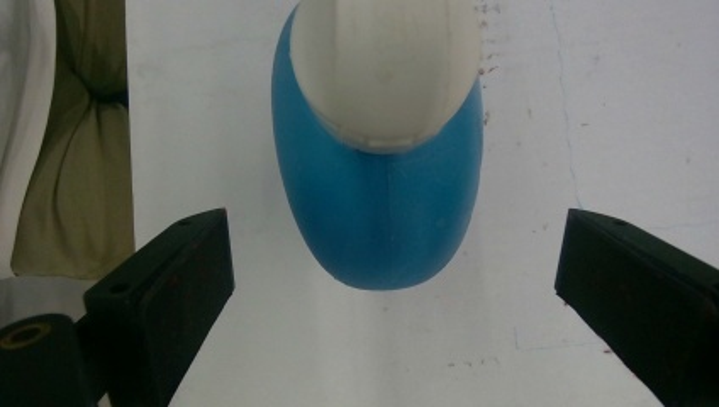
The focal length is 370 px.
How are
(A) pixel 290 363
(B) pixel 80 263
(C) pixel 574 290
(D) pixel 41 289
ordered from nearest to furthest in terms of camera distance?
(C) pixel 574 290 → (A) pixel 290 363 → (B) pixel 80 263 → (D) pixel 41 289

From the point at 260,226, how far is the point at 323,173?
6.98 inches

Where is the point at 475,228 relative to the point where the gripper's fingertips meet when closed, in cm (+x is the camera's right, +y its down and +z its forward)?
(7.0, 1.0, 13.6)

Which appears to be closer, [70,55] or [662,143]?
[662,143]

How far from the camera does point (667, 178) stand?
0.824 ft

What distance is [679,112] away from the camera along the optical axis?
25.4 centimetres

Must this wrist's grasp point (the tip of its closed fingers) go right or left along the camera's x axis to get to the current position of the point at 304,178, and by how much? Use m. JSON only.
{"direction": "left", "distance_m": 0.022}

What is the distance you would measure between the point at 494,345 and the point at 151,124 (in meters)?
0.276

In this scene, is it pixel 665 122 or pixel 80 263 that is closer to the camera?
pixel 665 122

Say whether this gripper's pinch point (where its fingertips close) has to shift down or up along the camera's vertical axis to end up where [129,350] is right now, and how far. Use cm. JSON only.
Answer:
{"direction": "down", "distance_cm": 1.7}

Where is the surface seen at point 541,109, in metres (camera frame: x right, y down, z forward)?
(0.126, -0.065, 0.254)

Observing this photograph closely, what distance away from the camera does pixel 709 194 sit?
251 millimetres

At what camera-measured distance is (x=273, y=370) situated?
0.793ft

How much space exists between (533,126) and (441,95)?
0.223 metres

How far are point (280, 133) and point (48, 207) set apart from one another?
368 mm

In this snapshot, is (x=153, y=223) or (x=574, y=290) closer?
(x=574, y=290)

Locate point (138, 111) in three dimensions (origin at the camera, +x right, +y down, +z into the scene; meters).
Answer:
(-0.153, -0.063, 0.253)

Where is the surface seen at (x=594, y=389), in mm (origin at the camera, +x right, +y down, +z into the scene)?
(155, 123, 242)

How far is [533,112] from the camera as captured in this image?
254mm

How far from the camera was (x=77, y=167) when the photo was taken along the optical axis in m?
0.348

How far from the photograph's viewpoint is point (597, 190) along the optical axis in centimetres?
25.0

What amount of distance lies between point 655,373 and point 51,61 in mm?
467

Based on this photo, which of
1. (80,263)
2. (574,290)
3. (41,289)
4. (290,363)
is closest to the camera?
(574,290)

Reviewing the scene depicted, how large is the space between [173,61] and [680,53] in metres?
0.354

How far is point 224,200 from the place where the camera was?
0.817 feet

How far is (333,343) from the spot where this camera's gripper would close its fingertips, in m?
0.159

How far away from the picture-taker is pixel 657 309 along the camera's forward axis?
6.8 cm
